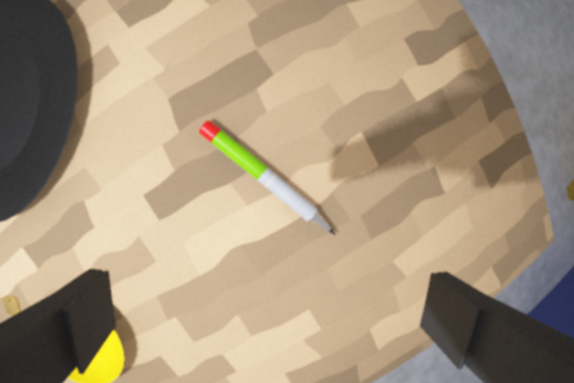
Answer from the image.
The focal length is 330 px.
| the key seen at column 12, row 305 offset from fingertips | 28 centimetres to the left, 12 centimetres down and 19 centimetres forward |
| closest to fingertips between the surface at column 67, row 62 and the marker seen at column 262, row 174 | the marker seen at column 262, row 174 |
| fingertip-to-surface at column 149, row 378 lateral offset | 11 centimetres to the left |
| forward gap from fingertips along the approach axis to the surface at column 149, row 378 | 18 centimetres |
